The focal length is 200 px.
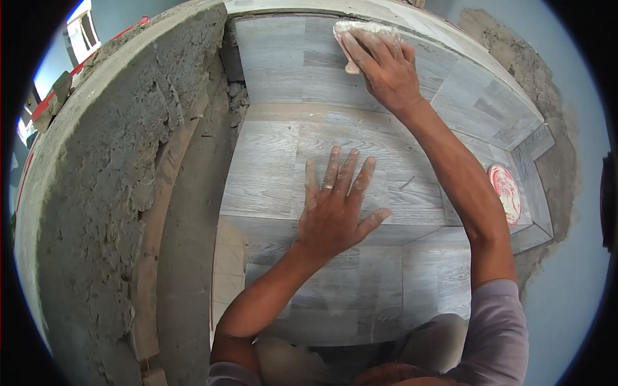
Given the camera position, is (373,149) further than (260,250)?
No

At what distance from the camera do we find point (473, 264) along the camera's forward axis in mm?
204

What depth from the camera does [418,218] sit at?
31.3 cm

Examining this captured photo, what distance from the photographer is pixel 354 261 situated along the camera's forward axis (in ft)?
1.551

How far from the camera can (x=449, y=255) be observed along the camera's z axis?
0.494m

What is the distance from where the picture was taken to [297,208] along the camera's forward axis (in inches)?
12.00

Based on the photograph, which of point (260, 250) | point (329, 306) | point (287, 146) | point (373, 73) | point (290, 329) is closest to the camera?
point (373, 73)

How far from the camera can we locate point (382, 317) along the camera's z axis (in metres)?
0.420

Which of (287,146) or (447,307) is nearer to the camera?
(287,146)

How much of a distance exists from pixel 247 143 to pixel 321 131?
14.4 centimetres

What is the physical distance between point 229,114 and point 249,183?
20.8cm

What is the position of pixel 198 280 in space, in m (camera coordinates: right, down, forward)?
(-0.199, 0.136, 0.279)

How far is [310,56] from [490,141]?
0.589m

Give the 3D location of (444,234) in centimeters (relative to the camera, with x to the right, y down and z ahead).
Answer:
(40.5, 10.2, 51.4)

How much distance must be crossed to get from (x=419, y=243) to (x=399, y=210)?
0.868 feet

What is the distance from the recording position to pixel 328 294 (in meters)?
0.437

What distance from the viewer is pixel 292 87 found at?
35.0 cm

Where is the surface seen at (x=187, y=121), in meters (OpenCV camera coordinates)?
(-0.162, -0.101, 0.200)

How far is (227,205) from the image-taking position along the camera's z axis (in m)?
0.300

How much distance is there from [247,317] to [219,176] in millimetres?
282

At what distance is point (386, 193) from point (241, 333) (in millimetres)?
346

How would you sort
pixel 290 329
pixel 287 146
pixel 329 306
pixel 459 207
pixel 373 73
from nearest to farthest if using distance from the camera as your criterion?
pixel 373 73, pixel 459 207, pixel 287 146, pixel 290 329, pixel 329 306

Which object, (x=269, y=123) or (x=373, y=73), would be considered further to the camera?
(x=269, y=123)
